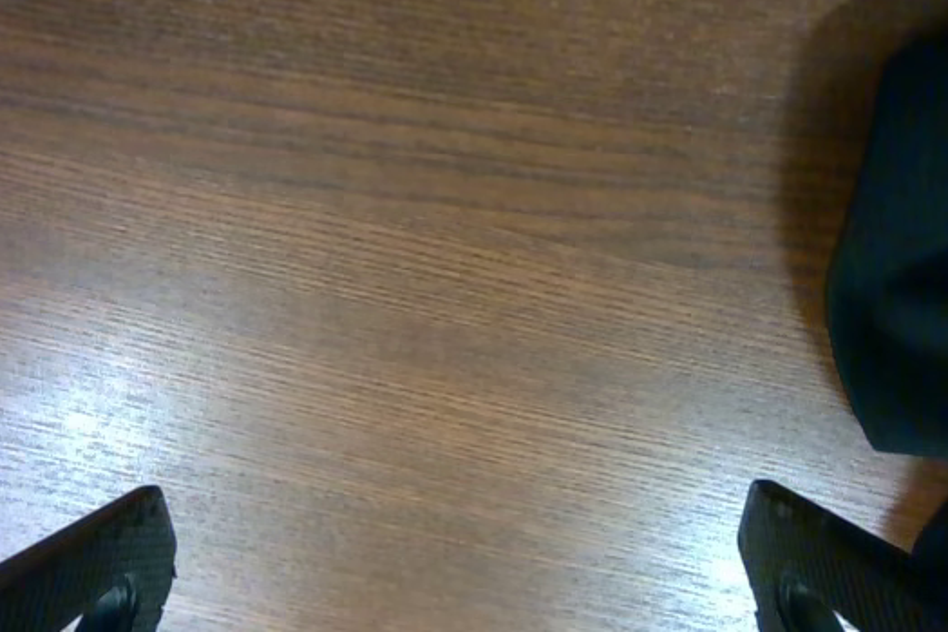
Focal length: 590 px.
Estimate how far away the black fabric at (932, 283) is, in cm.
16.3
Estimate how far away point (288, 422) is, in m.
0.199
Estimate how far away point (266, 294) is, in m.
0.186
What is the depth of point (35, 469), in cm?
21.6
